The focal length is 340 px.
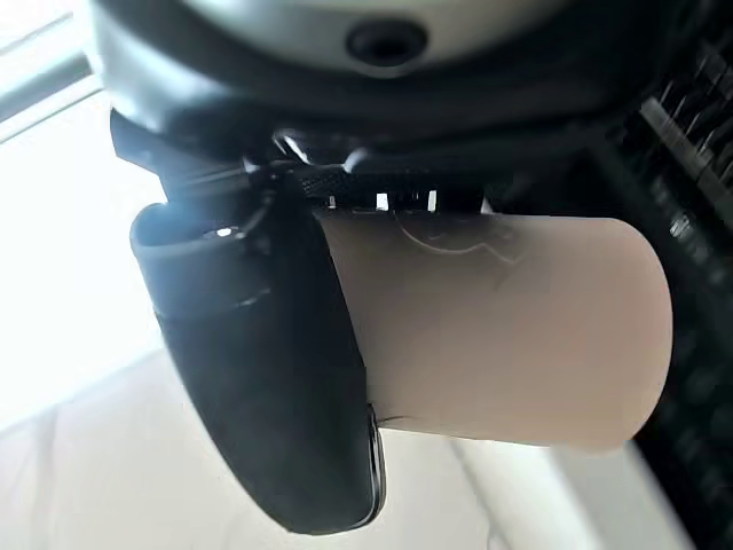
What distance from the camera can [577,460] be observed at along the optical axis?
19.1 cm

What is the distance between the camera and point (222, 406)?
0.067 m

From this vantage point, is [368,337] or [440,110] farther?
[368,337]

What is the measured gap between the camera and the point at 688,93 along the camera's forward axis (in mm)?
277

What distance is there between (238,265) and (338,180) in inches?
1.51

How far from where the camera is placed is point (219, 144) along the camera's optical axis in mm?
54

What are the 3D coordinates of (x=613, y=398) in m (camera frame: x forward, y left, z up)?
(0.083, -0.059, -0.026)

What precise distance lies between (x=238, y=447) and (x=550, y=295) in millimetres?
77

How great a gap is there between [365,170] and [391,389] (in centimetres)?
5.1

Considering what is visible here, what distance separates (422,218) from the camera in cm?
8.8

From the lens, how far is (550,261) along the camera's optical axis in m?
0.084

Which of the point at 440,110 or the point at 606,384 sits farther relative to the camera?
the point at 606,384

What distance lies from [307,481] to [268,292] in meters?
0.045

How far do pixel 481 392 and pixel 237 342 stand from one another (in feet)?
0.187

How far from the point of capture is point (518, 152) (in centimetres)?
6.2

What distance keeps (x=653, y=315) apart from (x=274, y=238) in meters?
0.089

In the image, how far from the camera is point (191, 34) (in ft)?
0.134

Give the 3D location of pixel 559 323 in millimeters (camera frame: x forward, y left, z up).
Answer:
(82, -45, -8)

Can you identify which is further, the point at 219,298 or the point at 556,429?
the point at 556,429

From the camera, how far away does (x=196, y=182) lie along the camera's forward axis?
2.35 inches

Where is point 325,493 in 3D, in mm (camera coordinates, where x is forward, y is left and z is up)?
(79, 9, -46)
